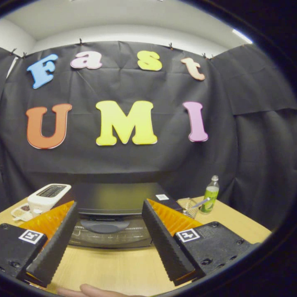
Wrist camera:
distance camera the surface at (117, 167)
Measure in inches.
27.2
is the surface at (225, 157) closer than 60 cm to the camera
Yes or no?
no
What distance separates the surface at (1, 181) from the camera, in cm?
44.6
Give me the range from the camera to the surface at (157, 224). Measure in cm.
9.4
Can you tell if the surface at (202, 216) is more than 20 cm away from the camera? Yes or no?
yes
